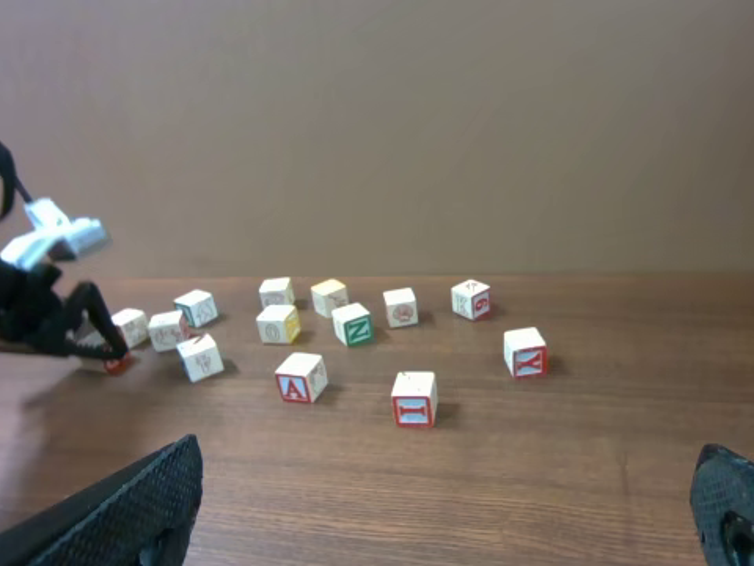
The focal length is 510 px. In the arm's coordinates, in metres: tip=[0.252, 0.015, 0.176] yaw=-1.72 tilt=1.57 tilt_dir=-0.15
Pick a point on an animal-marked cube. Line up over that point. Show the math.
Animal-marked cube: at (415, 387)
Going straight down, the gripper lands: below the picture
Gap right in the picture ~ -0.035 m
Gap up in the picture ~ 0.242 m
Picture right, in the arm's axes = (cos(yaw), sin(yaw)) = (cos(-1.72), sin(-1.72)) = (-0.149, -0.989)
Picture up, in the arm's axes = (-sin(yaw), cos(yaw)) = (0.989, -0.149)
Move = gap right * picture right + gap up * picture up = -0.035 * (-0.149, -0.989) + 0.242 * (0.989, -0.149) = (0.245, -0.001) m
Target = tip + move = (0.252, 0.015) + (0.245, -0.001) = (0.497, 0.014) m
Length of the move = sqrt(0.245**2 + (-0.001)**2) = 0.245 m
Lined up before the move (within 0.02 m)? 0.245 >= 0.02, so no
